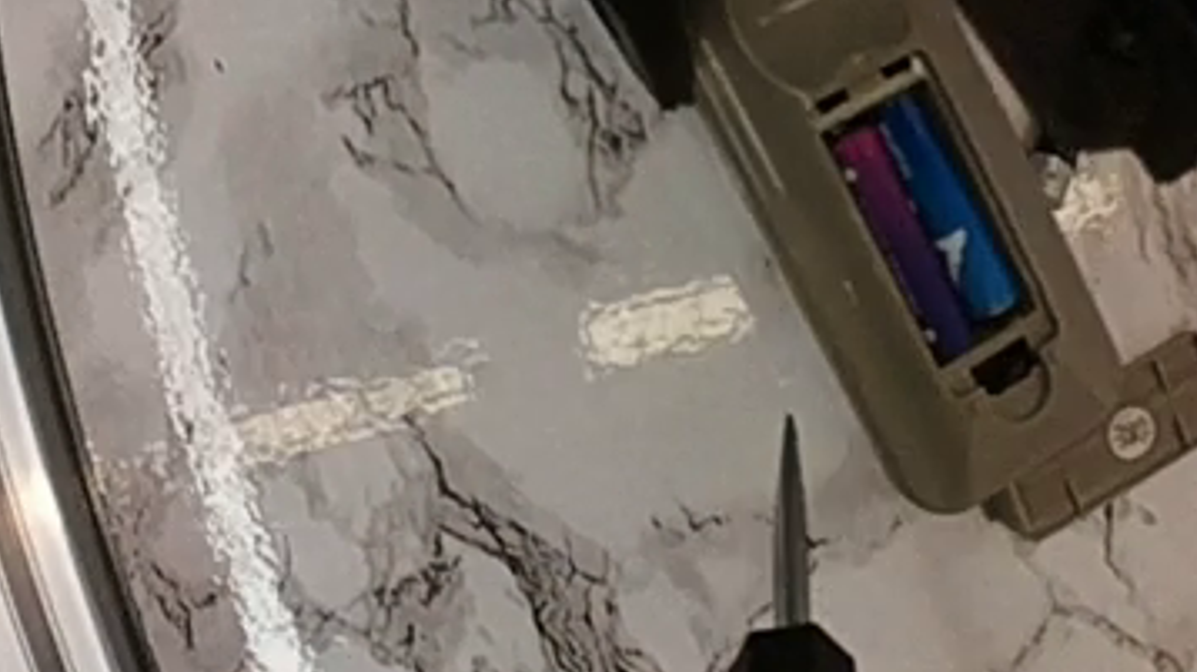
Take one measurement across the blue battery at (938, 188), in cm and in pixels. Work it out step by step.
Actual size ≈ 4.1 cm
Endpoints: (896, 102), (1002, 315)
Apparent size = sqrt((1002 - 896)^2 + (315 - 102)^2) = 238 px
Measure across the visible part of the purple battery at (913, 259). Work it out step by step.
Actual size ≈ 4.2 cm
Endpoints: (851, 131), (959, 354)
Apparent size = sqrt((959 - 851)^2 + (354 - 131)^2) = 248 px
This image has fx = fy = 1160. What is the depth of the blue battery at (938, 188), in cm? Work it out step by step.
Distance from the camera = focal length * actual size / apparent size = 1160 * 4.1 / 238 = 20.0 cm
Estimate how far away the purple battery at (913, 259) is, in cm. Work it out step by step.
Distance from the camera = focal length * actual size / apparent size = 1160 * 4.2 / 248 = 19.6 cm
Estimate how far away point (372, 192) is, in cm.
21.0
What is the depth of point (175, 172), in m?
0.203
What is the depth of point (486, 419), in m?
0.211
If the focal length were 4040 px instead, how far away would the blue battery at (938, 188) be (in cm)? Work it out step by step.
Distance from the camera = focal length * actual size / apparent size = 4040 * 4.1 / 238 = 69.6 cm
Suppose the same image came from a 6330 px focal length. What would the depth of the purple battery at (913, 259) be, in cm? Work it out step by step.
Distance from the camera = focal length * actual size / apparent size = 6330 * 4.2 / 248 = 107.2 cm
